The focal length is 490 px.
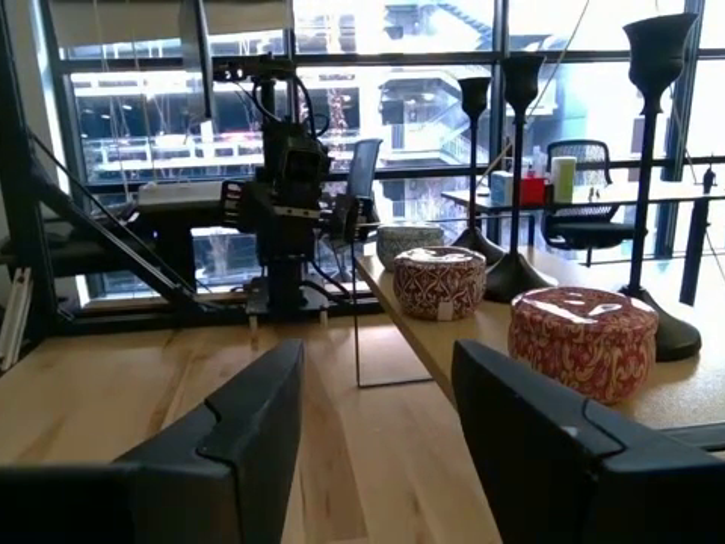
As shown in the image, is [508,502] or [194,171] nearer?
[508,502]

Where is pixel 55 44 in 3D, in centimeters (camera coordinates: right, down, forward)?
(-189.1, -139.7, 290.6)

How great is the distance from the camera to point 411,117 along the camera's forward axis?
3.44 metres

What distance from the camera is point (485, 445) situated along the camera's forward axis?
89 mm

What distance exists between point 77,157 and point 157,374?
3139 mm

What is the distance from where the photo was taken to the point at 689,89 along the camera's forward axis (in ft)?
11.74

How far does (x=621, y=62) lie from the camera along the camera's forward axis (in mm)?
3431

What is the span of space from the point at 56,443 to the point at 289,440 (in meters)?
0.48

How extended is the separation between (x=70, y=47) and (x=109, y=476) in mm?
3670

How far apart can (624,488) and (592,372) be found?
17.5 centimetres

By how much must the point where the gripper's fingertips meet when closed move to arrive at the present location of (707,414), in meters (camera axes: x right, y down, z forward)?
(0.140, 0.042, 0.103)

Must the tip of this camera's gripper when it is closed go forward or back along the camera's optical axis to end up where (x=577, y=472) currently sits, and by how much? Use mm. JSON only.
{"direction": "back", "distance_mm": 47}

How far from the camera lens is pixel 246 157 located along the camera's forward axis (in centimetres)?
326.2

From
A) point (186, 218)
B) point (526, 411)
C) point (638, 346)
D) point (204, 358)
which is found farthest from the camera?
point (186, 218)

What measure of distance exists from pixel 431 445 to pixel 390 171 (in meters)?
3.19

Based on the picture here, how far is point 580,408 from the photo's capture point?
0.07 m

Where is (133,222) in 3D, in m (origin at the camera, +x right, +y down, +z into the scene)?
(-0.520, -0.112, 1.087)

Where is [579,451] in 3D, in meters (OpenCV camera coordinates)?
(0.027, 0.022, 0.062)

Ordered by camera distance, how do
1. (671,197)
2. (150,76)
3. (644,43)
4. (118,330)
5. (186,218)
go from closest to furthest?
(644,43)
(118,330)
(186,218)
(671,197)
(150,76)

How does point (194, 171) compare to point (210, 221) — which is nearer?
point (210, 221)

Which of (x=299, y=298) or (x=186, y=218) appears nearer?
(x=299, y=298)

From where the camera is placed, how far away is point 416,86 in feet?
11.10

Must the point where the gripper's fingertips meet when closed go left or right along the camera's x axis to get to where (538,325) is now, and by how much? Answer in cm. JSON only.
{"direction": "right", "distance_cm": 7.3}

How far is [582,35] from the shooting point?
3.37 meters

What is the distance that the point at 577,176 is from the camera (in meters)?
2.81

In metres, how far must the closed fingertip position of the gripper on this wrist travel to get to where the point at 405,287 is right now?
0.23

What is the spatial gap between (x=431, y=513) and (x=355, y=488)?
63 millimetres
